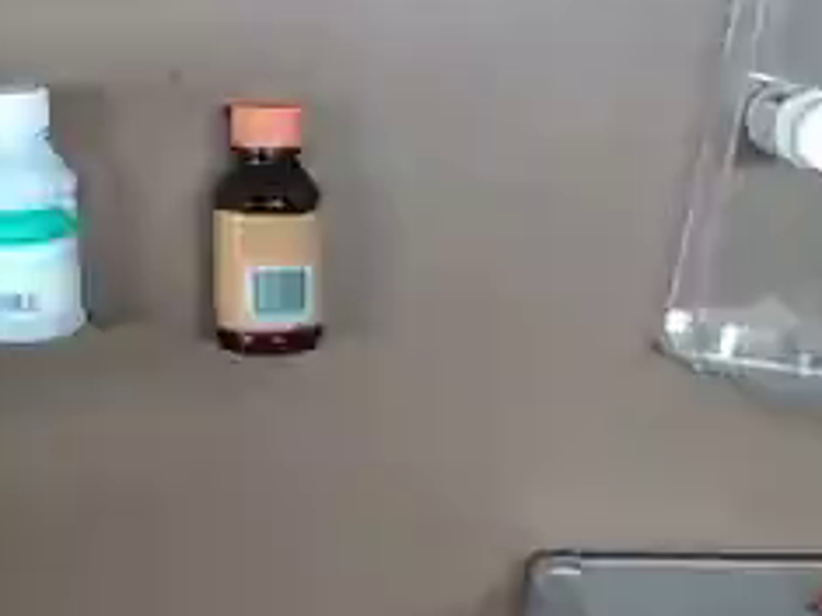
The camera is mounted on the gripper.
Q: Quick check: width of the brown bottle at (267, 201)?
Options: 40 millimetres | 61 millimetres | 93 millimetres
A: 40 millimetres
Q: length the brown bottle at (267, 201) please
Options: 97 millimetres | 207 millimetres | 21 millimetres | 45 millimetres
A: 97 millimetres
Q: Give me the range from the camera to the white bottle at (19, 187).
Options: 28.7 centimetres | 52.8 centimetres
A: 52.8 centimetres
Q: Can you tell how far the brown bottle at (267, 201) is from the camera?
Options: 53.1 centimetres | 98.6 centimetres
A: 53.1 centimetres
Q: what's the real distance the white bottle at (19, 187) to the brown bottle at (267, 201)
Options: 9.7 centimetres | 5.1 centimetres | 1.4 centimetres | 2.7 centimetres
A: 9.7 centimetres
